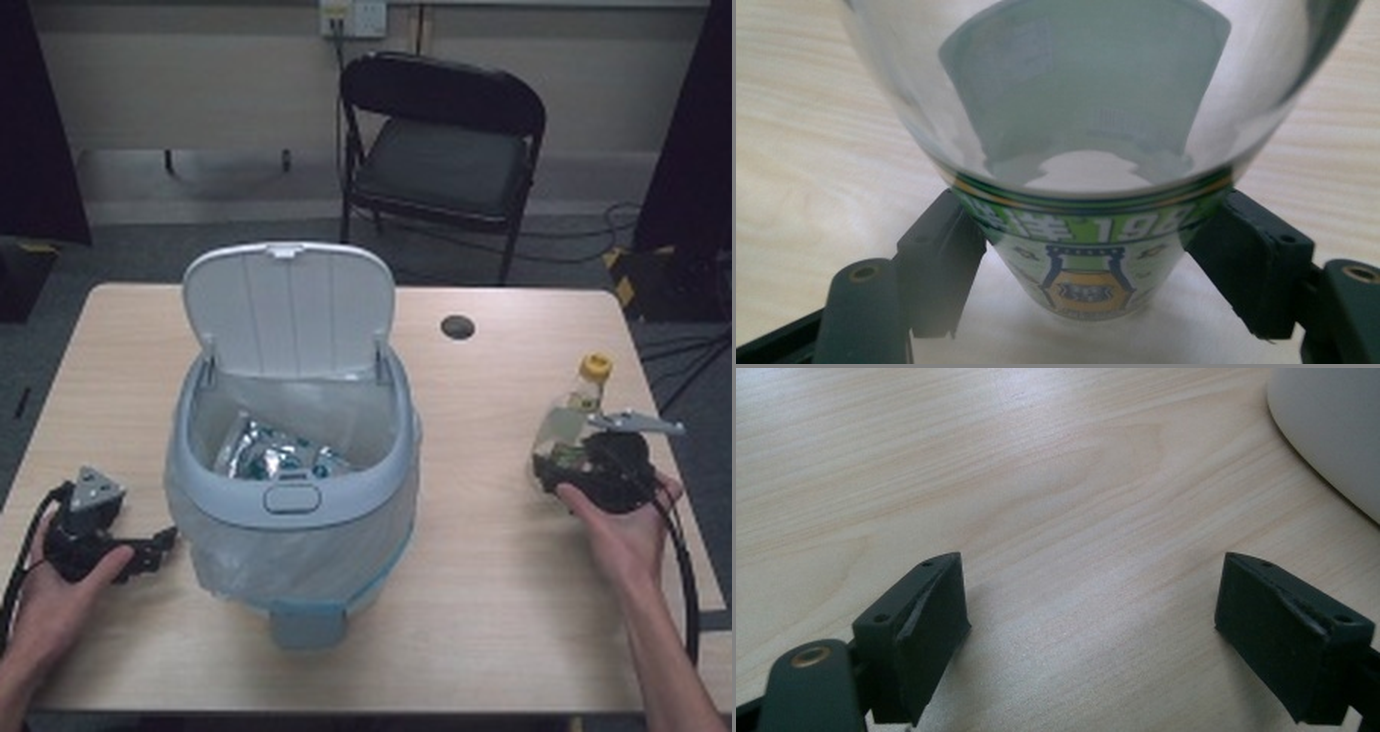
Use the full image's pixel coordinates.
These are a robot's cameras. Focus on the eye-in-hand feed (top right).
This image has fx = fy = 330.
Query: Tell me which of pixel [820, 93] and pixel [771, 298] sits nearer to the lens.
Result: Looks like pixel [771, 298].
Query: Out of pixel [1194, 321] and pixel [857, 243], which is closer in?
Result: The nearer one is pixel [1194, 321].
Query: Is it pixel [1327, 190] or pixel [902, 257] that's farther from the camera?
Result: Pixel [1327, 190] lies farther out.
Query: Looking at this photo, what's the depth of pixel [844, 133] in inches?
Result: 7.7 in.
Query: If you stretched a string from pixel [1194, 321] straight to pixel [820, 93], how long would it be in inches?
Result: I get 10.0 in.
